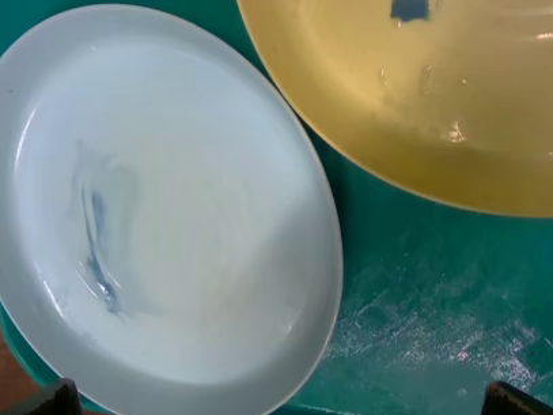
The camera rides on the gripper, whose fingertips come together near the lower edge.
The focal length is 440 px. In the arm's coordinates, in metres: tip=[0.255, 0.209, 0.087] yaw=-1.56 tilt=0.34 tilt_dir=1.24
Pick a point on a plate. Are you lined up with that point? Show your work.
Plate: pixel (154, 215)
Spot straight below the gripper: (344, 278)
Gap right in the picture ≈ -0.091 m
Gap up in the picture ≈ 0.012 m
Picture right, in the arm's axes = (cos(yaw), sin(yaw)) = (cos(-1.56), sin(-1.56)) = (0.011, -1.000)
Picture up, in the arm's axes = (-sin(yaw), cos(yaw)) = (1.000, 0.011)
Move = gap right * picture right + gap up * picture up = -0.091 * (0.011, -1.000) + 0.012 * (1.000, 0.011) = (0.011, 0.091) m
New position = tip + move = (0.255, 0.209) + (0.011, 0.091) = (0.266, 0.300) m
Length of the move = sqrt(0.011^2 + 0.091^2) = 0.092 m
Lined up (within 0.02 m)? 0.092 >= 0.02, so no
